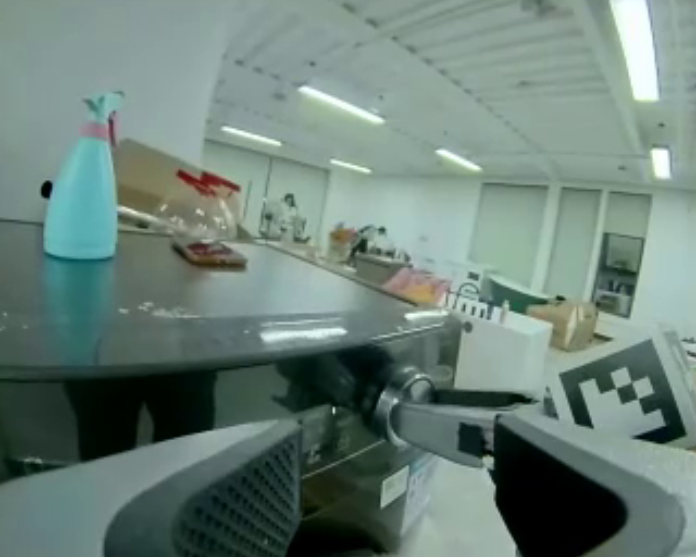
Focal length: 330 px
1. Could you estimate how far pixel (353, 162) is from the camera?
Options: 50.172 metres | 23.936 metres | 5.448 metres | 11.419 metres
5.448 metres
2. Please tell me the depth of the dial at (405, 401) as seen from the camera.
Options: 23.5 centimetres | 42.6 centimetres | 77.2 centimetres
23.5 centimetres
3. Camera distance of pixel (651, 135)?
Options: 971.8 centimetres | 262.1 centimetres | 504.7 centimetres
262.1 centimetres
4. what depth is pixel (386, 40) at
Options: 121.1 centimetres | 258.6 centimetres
258.6 centimetres
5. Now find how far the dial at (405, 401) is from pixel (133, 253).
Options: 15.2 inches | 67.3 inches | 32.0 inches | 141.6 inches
15.2 inches
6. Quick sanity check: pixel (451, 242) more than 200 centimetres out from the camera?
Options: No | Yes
Yes
